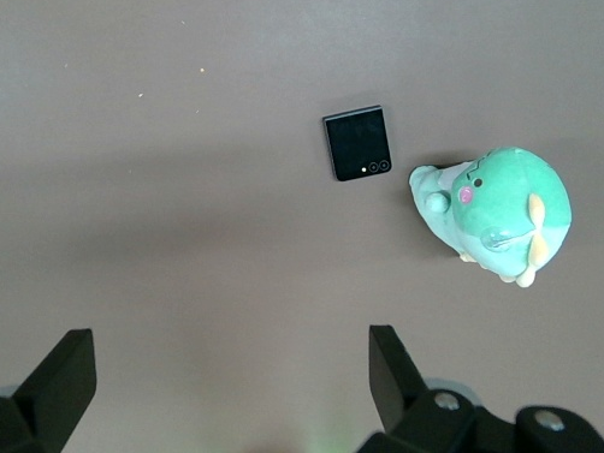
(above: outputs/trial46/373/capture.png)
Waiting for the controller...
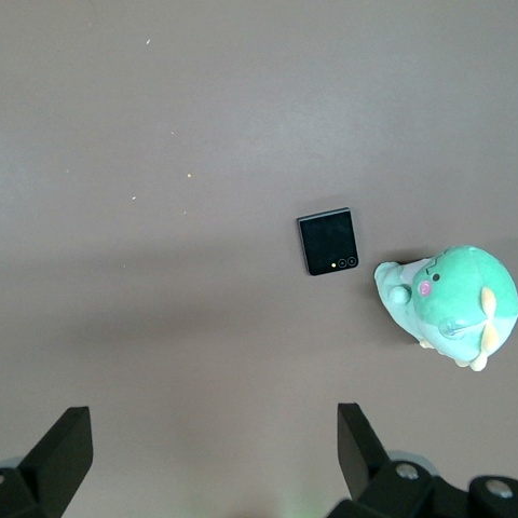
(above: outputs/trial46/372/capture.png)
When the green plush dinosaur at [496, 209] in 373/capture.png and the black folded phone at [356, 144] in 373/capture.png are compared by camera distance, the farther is the black folded phone.
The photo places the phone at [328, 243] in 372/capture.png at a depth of 57.3 cm.
